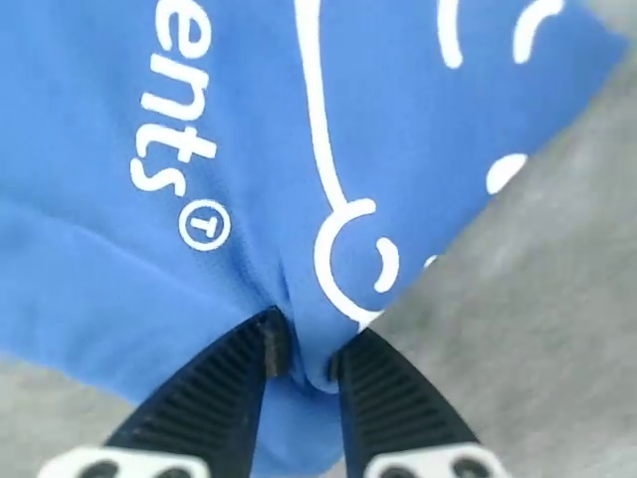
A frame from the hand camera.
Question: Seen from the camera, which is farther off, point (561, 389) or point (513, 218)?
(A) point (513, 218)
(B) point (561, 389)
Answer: B

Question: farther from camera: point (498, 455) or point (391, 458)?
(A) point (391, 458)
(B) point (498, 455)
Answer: B

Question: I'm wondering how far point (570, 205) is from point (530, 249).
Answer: 0.018 meters

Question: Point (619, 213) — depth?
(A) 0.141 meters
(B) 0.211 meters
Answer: A

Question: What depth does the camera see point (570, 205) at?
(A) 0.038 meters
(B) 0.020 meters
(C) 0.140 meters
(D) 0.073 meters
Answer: C

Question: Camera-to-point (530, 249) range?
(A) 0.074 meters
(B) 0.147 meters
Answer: B

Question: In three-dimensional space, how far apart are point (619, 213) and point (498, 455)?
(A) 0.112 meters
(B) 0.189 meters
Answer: A

